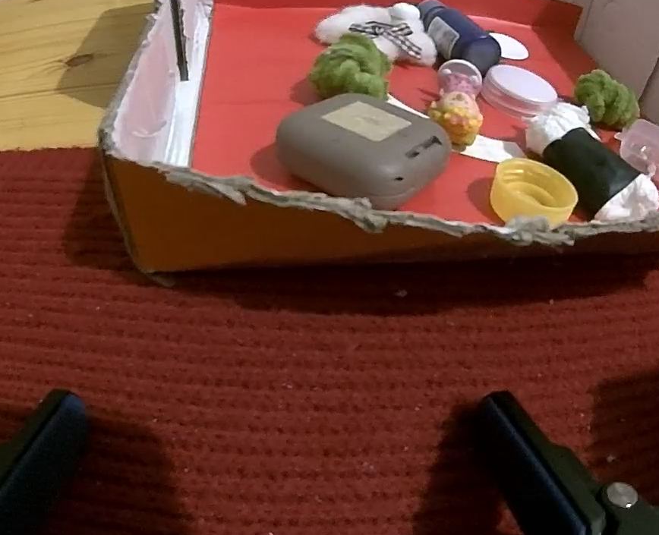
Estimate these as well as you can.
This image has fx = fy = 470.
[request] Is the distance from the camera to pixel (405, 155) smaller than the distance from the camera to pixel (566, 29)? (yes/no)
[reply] yes
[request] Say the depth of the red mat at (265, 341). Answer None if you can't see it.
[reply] It's about 12.6 cm away.
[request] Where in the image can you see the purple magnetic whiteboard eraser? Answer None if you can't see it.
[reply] None
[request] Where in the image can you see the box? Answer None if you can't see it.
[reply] (430, 229)
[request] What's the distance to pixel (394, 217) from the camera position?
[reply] Depth: 9.1 cm.
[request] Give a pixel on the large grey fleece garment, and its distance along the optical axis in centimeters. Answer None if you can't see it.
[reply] None
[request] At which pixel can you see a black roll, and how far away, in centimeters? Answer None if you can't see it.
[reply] (586, 168), 14.8 cm
